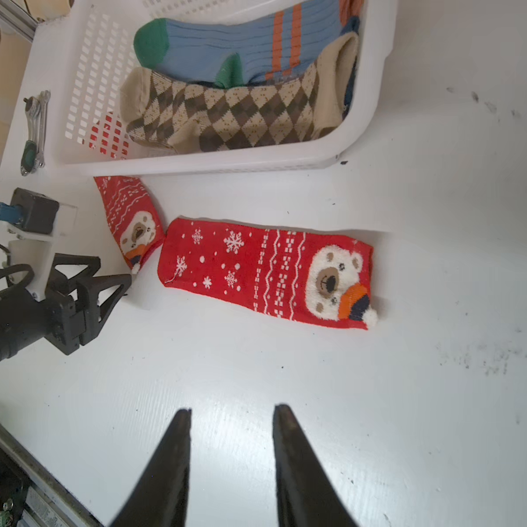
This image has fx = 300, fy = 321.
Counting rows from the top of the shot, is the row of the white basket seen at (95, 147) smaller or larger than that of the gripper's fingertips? Smaller.
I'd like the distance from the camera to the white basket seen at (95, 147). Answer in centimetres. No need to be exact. 37cm.
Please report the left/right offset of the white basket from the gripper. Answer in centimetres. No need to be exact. Left by 16cm.
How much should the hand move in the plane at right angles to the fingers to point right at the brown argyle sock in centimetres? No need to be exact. Left by 4cm, up by 7cm.
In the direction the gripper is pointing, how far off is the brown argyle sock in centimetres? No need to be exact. 30cm.
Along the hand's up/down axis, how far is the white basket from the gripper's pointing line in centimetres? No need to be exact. Up by 4cm.
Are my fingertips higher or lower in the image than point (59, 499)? Higher.
